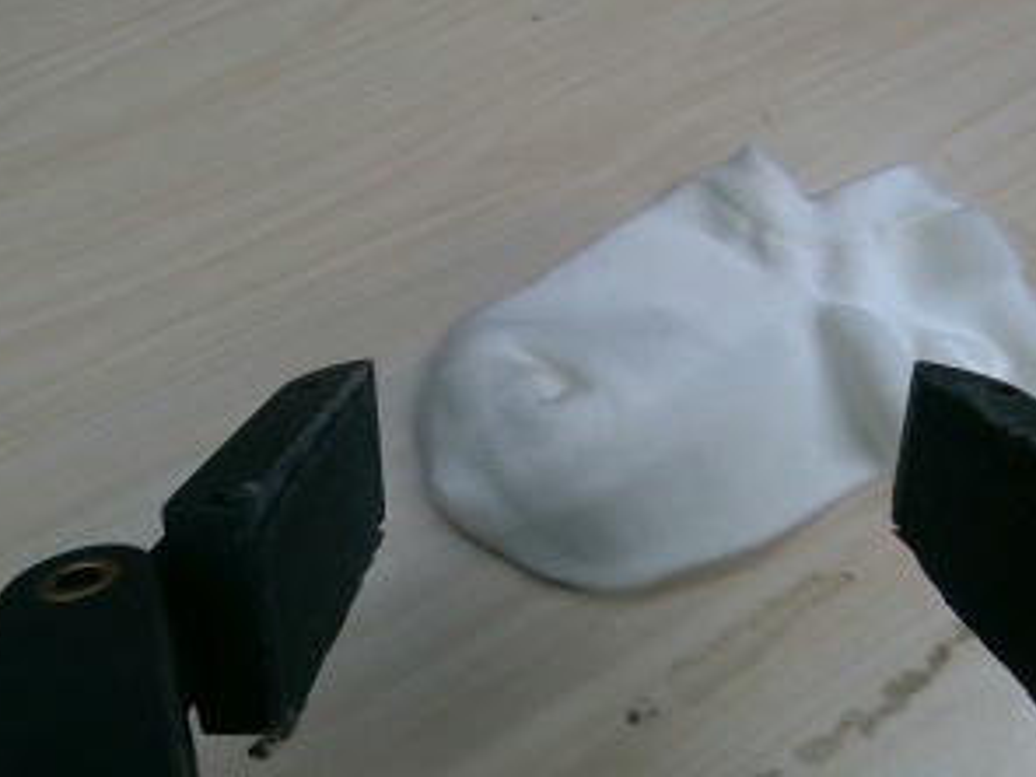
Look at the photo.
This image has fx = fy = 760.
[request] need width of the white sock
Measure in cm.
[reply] 8.1
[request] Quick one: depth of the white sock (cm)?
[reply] 15.4
